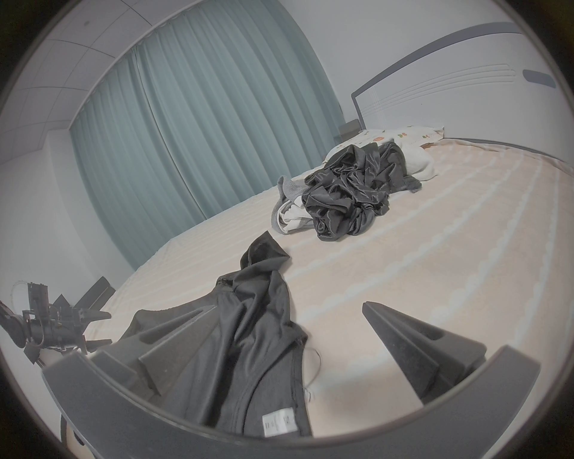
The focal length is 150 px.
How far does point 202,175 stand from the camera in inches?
53.87

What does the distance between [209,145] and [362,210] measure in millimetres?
1523

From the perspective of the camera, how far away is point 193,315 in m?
0.070

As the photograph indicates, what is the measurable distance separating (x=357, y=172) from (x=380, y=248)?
0.187 m

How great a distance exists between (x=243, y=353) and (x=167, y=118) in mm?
1920

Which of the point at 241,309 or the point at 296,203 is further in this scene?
the point at 296,203

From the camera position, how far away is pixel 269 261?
0.791 feet

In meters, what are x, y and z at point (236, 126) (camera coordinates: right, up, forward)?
(-0.458, 0.947, 1.221)

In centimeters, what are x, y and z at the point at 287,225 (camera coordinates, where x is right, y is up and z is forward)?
(0.2, 1.0, 34.5)

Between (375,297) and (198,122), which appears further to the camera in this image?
(198,122)

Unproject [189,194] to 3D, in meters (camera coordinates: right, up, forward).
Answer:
(-1.003, 0.369, 1.424)

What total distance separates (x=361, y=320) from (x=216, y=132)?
1644 mm

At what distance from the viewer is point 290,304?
18.8 centimetres

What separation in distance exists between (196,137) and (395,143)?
159.7 centimetres

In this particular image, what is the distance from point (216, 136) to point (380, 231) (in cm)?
155.6

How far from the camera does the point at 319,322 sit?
15.1cm

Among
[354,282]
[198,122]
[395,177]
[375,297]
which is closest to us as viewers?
[375,297]

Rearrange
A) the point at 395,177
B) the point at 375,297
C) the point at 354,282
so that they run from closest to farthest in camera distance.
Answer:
1. the point at 375,297
2. the point at 354,282
3. the point at 395,177

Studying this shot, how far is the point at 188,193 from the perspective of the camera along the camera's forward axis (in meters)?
1.418

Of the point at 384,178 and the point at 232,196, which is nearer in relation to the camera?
the point at 384,178

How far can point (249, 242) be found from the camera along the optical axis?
415mm

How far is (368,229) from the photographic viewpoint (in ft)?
0.823

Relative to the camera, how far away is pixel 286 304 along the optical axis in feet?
0.582
